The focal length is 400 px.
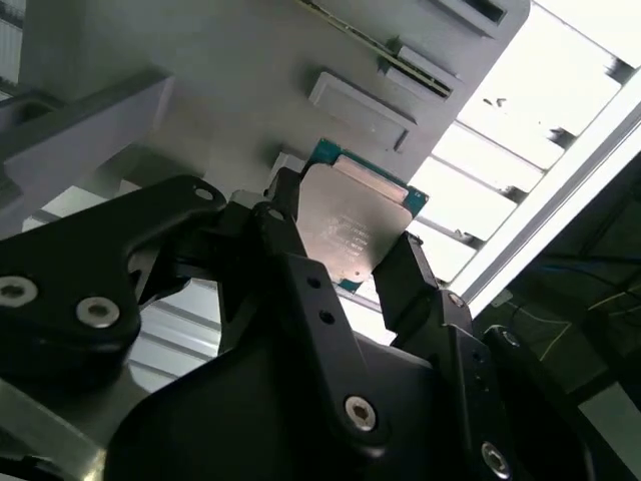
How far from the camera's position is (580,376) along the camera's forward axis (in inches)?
60.35

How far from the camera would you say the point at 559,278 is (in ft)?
4.07

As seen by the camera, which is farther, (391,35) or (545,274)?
(545,274)

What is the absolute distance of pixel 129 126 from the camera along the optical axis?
0.607 ft

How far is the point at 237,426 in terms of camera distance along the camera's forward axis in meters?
0.06

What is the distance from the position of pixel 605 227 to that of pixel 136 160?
4.204ft

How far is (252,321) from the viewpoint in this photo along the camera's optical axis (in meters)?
0.09

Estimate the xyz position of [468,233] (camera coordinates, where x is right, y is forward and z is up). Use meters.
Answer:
(0.098, 0.261, 0.003)

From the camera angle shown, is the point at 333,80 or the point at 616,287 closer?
the point at 333,80

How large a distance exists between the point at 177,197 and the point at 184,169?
0.15m

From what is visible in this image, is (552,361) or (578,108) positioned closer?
(578,108)

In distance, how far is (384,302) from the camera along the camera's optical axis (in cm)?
14.2

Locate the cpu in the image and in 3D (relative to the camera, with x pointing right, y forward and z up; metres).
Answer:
(356, 225), at (0.013, 0.144, 0.005)

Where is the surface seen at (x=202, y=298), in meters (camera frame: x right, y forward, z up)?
(-0.088, 0.300, -0.045)

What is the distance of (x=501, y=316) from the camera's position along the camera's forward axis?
4.506ft

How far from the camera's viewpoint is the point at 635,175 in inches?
40.89

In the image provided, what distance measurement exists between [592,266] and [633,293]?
0.21 metres

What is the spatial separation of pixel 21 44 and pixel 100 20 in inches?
1.89
